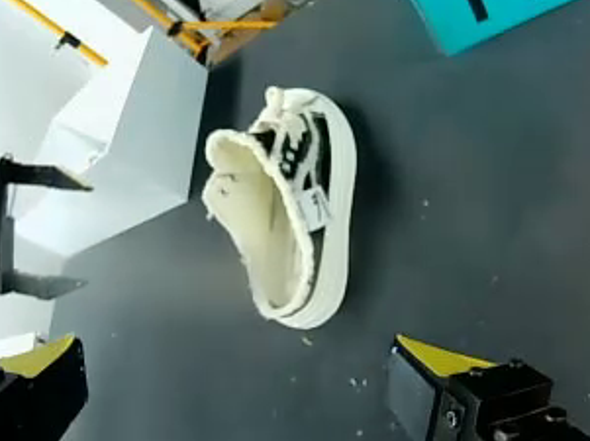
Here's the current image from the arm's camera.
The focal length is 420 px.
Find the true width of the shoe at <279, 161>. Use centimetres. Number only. 13.0
